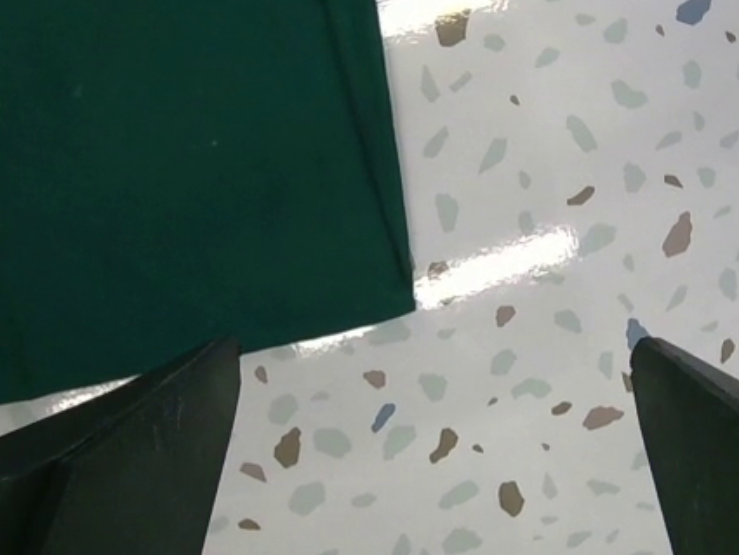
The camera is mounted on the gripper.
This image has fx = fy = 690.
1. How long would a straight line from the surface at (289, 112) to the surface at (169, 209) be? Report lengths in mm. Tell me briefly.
approx 64 mm
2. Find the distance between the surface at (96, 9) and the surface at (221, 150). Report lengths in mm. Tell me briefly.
Close to 70 mm.
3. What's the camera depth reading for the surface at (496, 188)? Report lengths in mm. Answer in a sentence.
I'd estimate 304 mm.
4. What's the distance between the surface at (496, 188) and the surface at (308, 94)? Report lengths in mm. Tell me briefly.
91 mm
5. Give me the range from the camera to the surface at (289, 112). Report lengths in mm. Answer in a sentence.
Its depth is about 288 mm.
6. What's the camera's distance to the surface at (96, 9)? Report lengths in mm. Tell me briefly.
Maybe 275 mm.
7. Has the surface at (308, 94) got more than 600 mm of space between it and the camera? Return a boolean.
False
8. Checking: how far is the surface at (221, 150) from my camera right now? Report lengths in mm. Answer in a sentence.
I'd say 290 mm.
